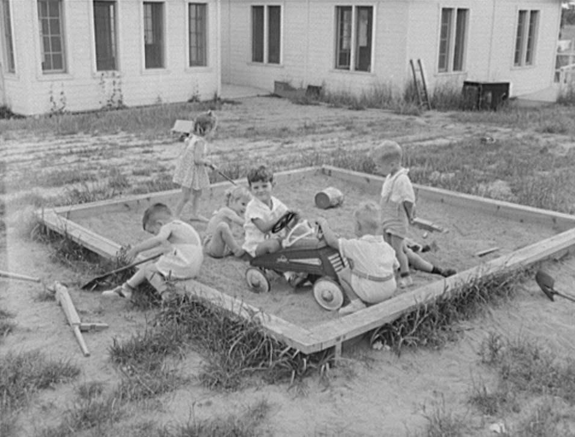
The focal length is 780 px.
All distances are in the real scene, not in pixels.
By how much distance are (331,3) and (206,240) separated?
15639mm

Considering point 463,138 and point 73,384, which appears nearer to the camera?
point 73,384

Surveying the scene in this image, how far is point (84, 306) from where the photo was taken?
17.9ft

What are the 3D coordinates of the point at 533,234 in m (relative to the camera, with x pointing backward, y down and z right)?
(-7.27, 0.15, 2.31)

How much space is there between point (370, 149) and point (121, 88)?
25.7 feet

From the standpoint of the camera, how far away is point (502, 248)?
22.6 feet

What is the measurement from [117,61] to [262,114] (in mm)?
3620

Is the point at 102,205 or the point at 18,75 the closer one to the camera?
the point at 102,205

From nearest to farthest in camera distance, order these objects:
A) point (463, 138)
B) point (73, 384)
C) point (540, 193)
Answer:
1. point (73, 384)
2. point (540, 193)
3. point (463, 138)

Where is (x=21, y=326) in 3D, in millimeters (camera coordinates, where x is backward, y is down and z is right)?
(-5070, 709, -1736)

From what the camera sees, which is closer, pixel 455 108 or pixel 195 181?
pixel 195 181

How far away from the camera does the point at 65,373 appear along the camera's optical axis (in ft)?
14.4

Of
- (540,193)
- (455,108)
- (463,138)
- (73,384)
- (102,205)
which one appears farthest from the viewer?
(455,108)

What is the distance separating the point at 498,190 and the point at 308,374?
5722 millimetres

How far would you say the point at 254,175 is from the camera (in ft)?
18.9

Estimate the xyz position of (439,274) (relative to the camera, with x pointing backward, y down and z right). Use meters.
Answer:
(-6.09, 0.44, 1.19)

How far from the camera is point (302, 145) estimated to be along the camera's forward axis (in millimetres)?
13242

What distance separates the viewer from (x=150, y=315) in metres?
5.29

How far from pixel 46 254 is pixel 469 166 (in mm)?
6594

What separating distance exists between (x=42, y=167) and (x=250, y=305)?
6.63 m

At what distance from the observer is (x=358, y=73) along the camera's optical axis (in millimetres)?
20859

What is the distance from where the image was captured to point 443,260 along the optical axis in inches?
258

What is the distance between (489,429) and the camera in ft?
12.8
